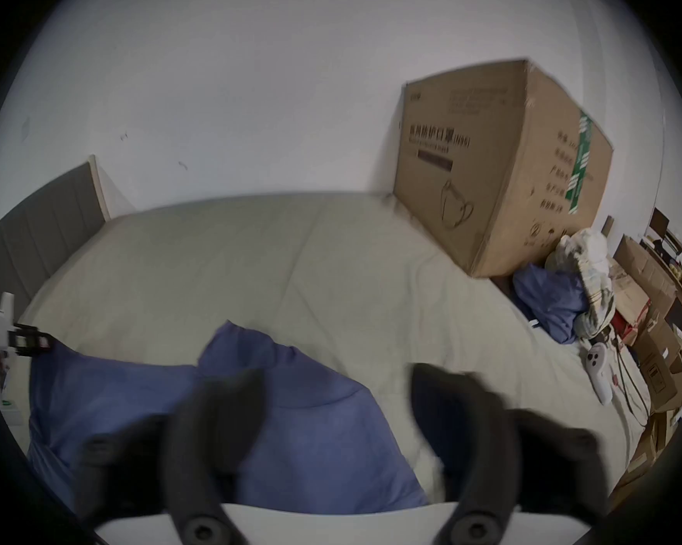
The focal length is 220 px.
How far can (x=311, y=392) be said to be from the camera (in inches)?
9.06

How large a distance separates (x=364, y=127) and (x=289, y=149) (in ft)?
1.027

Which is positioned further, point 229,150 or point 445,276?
point 229,150

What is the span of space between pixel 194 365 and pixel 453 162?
0.682m

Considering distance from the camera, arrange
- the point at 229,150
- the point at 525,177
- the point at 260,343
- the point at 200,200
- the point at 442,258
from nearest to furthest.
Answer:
the point at 260,343 → the point at 525,177 → the point at 442,258 → the point at 229,150 → the point at 200,200

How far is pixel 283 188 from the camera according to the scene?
2.826 ft

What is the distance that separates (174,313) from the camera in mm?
312

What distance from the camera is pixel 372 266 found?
453 millimetres

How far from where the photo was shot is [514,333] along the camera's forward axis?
0.311 m

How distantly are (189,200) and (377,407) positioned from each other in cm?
104.7

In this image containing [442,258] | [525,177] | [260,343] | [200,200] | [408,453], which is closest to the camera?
[408,453]

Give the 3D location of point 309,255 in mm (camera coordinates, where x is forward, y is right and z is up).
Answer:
(471, -67, 37)

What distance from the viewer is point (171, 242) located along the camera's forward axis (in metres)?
0.505

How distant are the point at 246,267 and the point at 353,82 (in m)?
0.776

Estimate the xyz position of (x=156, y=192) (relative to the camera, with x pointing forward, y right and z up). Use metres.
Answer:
(0.743, -0.866, 0.370)

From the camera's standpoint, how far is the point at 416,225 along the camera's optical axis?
2.125 ft

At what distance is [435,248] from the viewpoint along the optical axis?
0.537 m

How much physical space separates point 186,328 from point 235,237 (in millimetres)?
295

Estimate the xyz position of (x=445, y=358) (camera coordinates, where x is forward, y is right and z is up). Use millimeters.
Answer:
(280, 151, -125)

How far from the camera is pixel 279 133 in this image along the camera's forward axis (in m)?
0.720

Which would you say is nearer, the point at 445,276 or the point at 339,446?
the point at 339,446

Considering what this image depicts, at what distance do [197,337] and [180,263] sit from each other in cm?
24.5

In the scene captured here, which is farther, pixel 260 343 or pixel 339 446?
pixel 260 343
